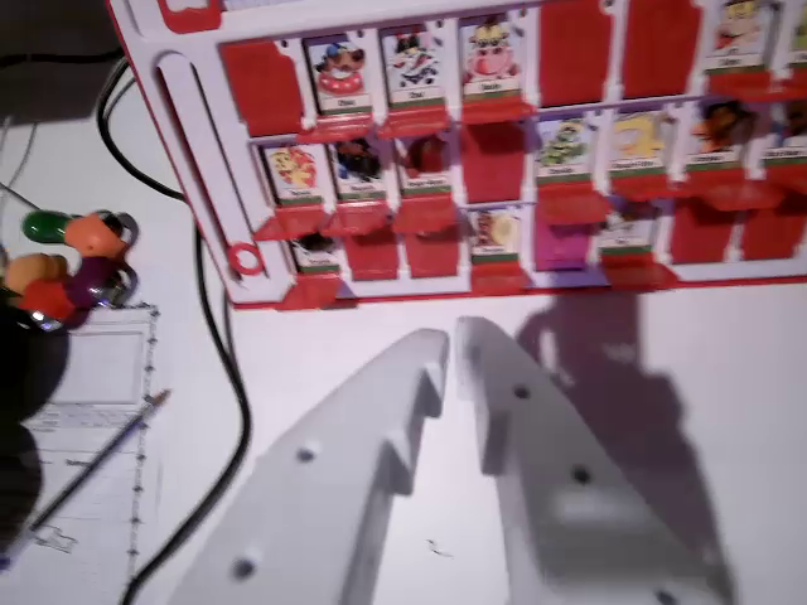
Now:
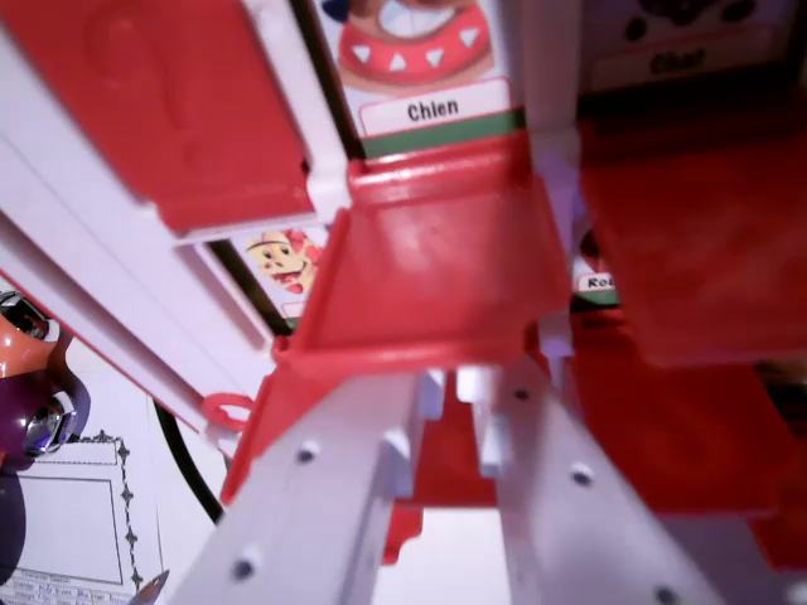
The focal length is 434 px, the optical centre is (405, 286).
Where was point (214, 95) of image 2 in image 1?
[278, 85]
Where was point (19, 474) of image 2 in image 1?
[72, 333]
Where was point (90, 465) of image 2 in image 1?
[128, 323]
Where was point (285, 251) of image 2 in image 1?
[286, 158]
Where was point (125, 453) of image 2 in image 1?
[157, 314]
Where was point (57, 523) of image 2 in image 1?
[93, 365]
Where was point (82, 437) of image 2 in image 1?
[127, 306]
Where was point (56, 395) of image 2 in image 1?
[119, 272]
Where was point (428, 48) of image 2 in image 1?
[344, 80]
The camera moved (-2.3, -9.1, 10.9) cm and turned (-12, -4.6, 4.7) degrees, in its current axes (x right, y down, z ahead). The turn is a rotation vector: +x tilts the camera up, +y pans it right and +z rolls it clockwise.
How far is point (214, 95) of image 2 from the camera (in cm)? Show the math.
In image 1: (278, 85)
Lens distortion: small
Without the rotation = (278, 85) rotated by (12, 4.6, -4.7) degrees = (280, -21)
Disparity in y = -21 - 95 = -116 px
Pixels from centre = -21 - 286 = -307 px
Depth = (focal length · move down - pixels from centre · move ahead) / disparity = (434 · (-9.1) - (-307) · 10.9) / (-116) = (-3949.4 - (-3346.3)) / (-116) = -603.1 / (-116) = 5.2 cm
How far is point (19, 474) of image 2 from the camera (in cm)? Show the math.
In image 1: (72, 333)
Lens distortion: small
Without the rotation = (72, 333) rotated by (12, 4.6, -4.7) degrees = (127, 266)
Disparity in y = 266 - 474 = -208 px
Pixels from centre = 266 - 286 = -20 px
Depth = (focal length · move down - pixels from centre · move ahead) / disparity = (434 · (-9.1) - (-20) · 10.9) / (-208) = (-3949.4 - (-218)) / (-208) = -3731.4 / (-208) = 17.9 cm
